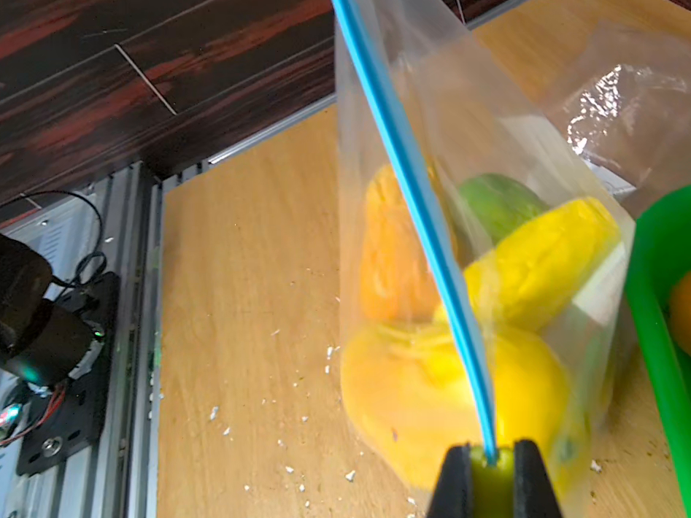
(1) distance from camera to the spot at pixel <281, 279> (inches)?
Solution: 21.9 inches
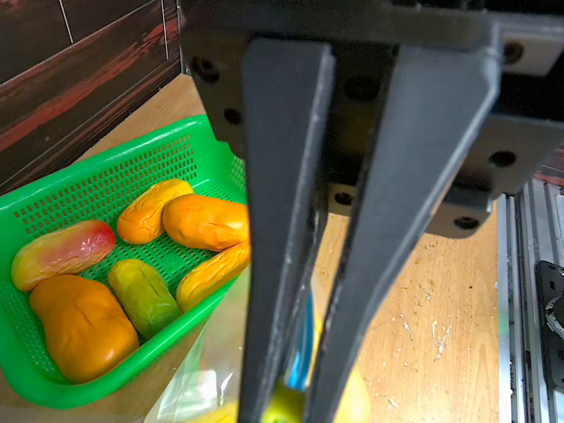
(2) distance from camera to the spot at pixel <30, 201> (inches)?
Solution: 15.0 inches
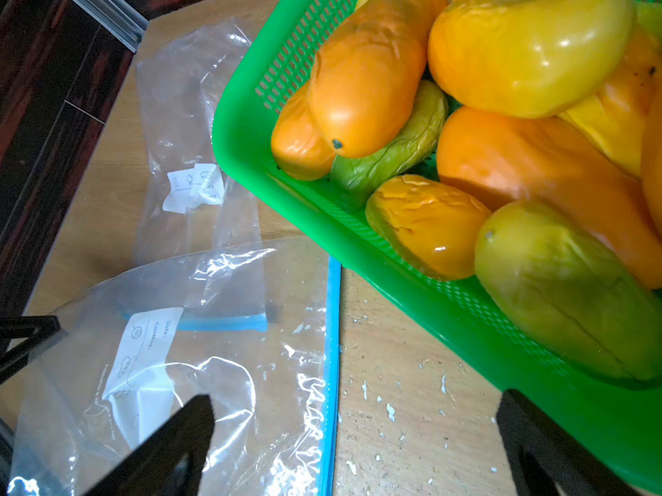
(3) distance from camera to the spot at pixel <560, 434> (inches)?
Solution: 2.7 inches
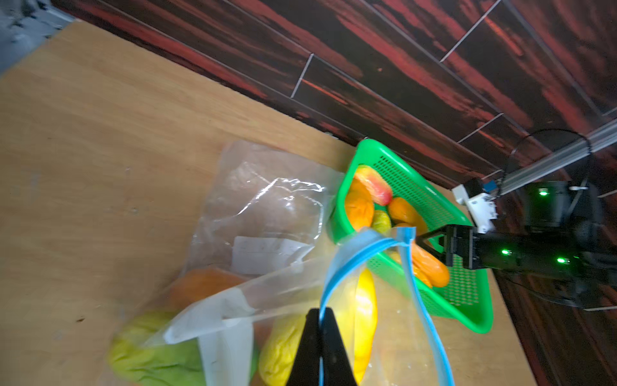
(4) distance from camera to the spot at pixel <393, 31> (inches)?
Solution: 15.0 inches
